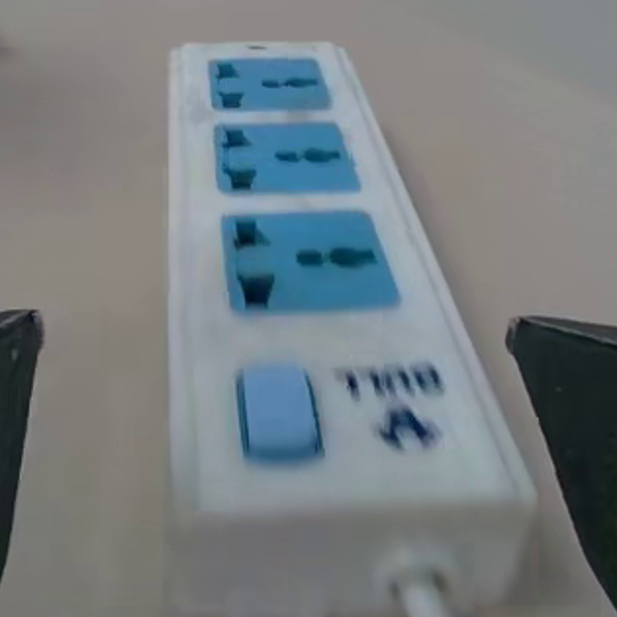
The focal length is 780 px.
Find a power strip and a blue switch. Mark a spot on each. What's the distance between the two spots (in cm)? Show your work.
Power strip: at (345, 457), depth ≈ 12.2 cm
Blue switch: at (279, 426), depth ≈ 12.4 cm
Gap in the image plane ≈ 1.1 cm
Depth gap = 12.4 − 12.2 = 0.2 cm
Total distance = √(gap in the image plane² + depth gap²) = √(1.1² + 0.2²) = 1.1 cm
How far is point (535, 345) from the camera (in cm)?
10.0
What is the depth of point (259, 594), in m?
0.13
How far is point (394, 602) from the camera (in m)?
0.13
